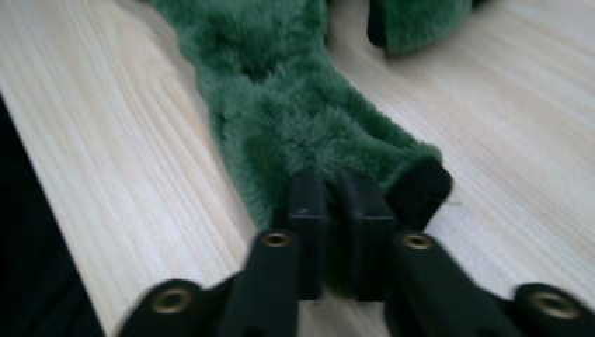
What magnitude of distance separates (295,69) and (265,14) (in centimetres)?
2.7

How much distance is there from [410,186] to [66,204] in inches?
5.42

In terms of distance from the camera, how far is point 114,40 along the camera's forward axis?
167 millimetres

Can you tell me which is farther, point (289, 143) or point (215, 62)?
point (215, 62)

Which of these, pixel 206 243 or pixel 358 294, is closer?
pixel 358 294

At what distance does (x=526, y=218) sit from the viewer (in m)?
0.111

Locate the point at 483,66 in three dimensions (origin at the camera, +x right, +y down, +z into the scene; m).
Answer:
(0.086, -0.047, 0.139)

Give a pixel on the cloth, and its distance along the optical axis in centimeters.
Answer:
[279, 104], 11.0 centimeters

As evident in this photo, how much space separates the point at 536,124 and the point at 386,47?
0.070 m

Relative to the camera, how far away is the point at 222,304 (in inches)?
2.42

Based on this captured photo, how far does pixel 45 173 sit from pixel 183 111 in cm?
6.7

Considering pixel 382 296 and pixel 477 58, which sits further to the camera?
pixel 477 58

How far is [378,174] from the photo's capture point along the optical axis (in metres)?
0.093

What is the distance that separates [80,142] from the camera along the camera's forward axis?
14.1cm

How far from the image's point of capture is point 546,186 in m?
0.115

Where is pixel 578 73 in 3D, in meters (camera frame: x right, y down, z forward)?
(0.124, -0.042, 0.134)

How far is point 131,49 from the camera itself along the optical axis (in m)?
0.162

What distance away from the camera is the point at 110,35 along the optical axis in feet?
0.554
